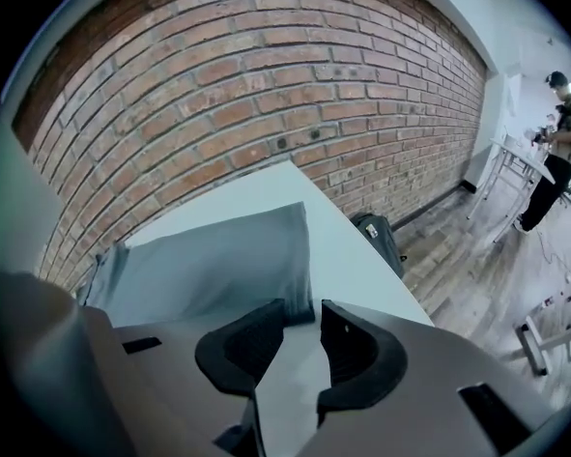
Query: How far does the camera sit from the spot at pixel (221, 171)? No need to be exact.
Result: 391 millimeters
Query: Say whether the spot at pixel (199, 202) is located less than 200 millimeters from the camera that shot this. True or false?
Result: false
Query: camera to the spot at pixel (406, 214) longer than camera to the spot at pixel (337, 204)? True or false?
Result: true
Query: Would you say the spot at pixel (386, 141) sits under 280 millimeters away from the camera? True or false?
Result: false
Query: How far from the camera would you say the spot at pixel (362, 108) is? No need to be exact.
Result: 367 millimeters
